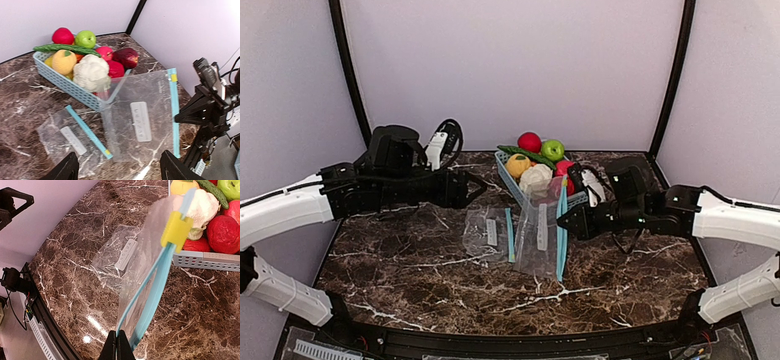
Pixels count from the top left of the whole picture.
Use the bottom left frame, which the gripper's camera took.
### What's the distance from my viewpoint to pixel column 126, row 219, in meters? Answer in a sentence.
Measured from the camera, pixel column 126, row 219 is 0.407 meters away.

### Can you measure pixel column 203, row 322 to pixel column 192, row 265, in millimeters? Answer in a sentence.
In the real scene, pixel column 203, row 322 and pixel column 192, row 265 are separated by 124 millimeters, point to point.

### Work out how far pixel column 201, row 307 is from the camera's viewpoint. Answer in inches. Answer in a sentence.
The distance between the lens and pixel column 201, row 307 is 8.7 inches.

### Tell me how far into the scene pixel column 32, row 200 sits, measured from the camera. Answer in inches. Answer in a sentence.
The distance from the camera to pixel column 32, row 200 is 6.8 inches.

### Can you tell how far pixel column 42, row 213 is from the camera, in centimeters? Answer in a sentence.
Measured from the camera, pixel column 42, row 213 is 56.5 centimeters away.

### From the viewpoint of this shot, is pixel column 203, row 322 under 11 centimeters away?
No

